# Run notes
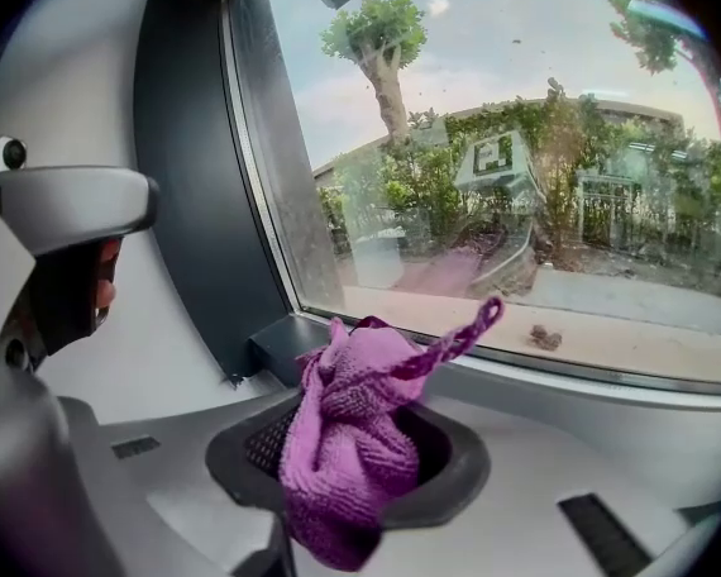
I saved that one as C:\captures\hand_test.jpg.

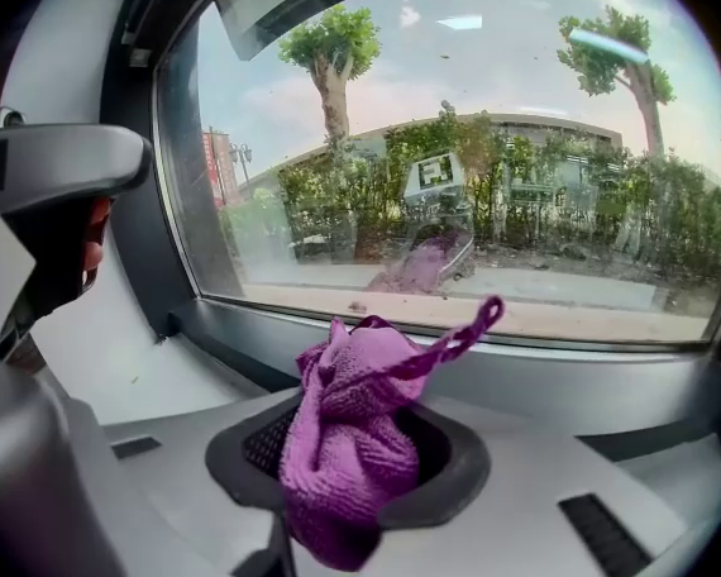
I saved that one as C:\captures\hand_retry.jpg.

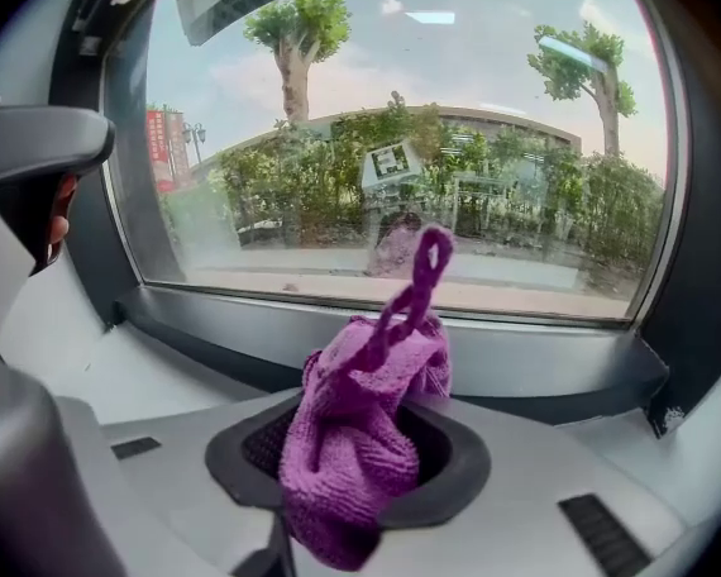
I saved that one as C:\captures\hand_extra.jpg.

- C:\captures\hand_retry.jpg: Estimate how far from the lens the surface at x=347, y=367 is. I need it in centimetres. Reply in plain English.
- The camera is separated from the surface at x=347, y=367 by 8.3 centimetres.
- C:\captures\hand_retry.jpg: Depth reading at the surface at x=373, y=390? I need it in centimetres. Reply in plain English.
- Along the camera's viewing axis, the surface at x=373, y=390 is 7.4 centimetres out.
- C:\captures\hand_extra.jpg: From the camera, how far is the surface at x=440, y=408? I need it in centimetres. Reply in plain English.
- In camera coordinates, the surface at x=440, y=408 has a depth of 7.1 centimetres.
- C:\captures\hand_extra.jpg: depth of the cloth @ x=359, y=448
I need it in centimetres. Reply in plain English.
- The cloth @ x=359, y=448 is at a depth of 6.4 centimetres.
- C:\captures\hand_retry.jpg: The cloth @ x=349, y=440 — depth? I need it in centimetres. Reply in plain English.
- The camera depth at the cloth @ x=349, y=440 is 6.6 centimetres.
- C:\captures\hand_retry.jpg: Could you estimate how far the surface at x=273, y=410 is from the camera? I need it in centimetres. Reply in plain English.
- The camera sees the surface at x=273, y=410 at a depth of 6.9 centimetres.
